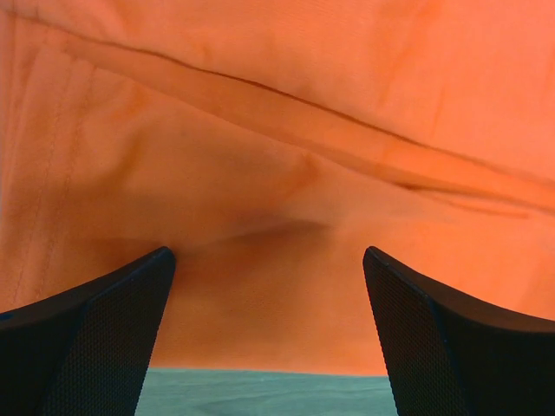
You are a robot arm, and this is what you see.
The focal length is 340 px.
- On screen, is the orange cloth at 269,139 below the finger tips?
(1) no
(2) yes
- (1) no
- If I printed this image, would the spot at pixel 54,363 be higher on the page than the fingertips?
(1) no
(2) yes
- (1) no
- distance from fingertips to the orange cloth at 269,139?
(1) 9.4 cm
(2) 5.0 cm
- (2) 5.0 cm
